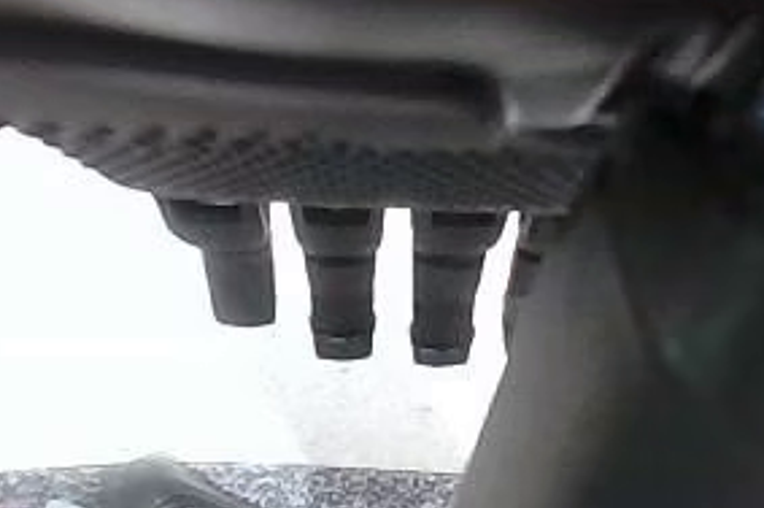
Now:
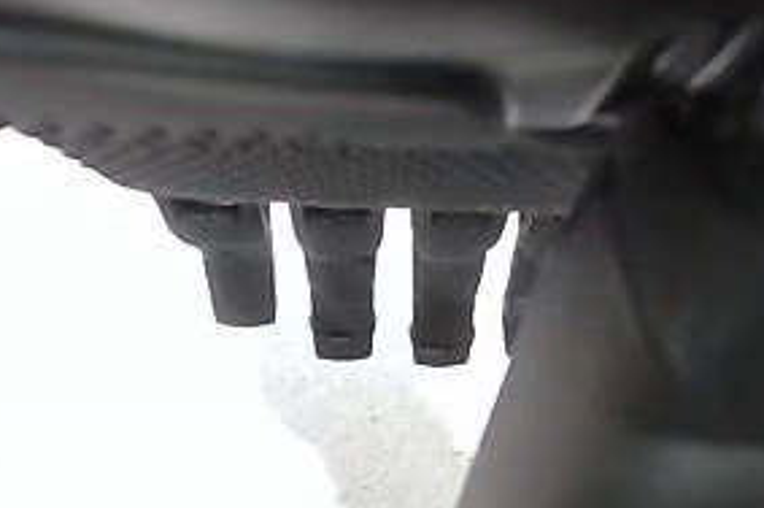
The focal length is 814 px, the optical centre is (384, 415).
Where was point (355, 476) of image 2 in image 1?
[321, 426]
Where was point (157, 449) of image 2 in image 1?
[125, 383]
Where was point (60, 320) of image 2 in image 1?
[35, 246]
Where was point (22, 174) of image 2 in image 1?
hidden
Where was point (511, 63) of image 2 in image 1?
on the gripper
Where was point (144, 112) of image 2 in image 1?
on the gripper
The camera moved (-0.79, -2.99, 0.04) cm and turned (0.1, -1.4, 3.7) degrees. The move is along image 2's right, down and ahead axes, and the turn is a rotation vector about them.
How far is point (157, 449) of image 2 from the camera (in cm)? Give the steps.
Same point in image 1: (125, 383)
Lens distortion: small
Without the rotation = (125, 383) rotated by (-0.1, 1.4, -3.7) degrees = (145, 401)
Shift in y = 401 − 449 = -48 px
Pixels from centre = 401 − 415 = -14 px
Depth = (focal length × move down − pixels from centre × move ahead) / shift = (814 × (-2.99) − (-14) × 0.04) / (-48) = (-2433.86 − (-0.56)) / (-48) = -2433.3 / (-48) = 50.7 cm
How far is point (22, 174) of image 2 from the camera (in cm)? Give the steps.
Same point in image 1: hidden, so can't triangulate
Depth by eye ≈ 51.0 cm
